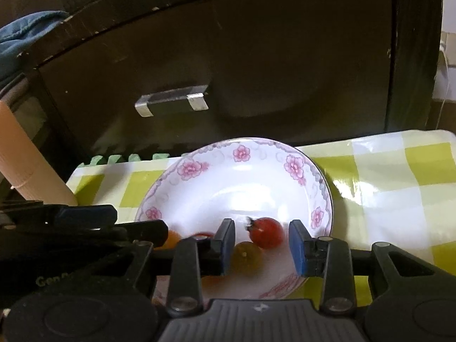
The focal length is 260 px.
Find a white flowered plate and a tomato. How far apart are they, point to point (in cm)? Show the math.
White flowered plate: pixel (237, 180), depth ≈ 27.8 cm
Tomato: pixel (265, 231), depth ≈ 21.2 cm
Offset across the image ≈ 4.8 cm
Depth offset = 27.8 - 21.2 = 6.6 cm
Straight-line distance = √(offset across the image² + depth offset²) = √(4.8² + 6.6²) = 8.2 cm
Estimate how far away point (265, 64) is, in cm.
23.9
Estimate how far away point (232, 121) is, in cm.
29.4
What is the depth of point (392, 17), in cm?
18.0
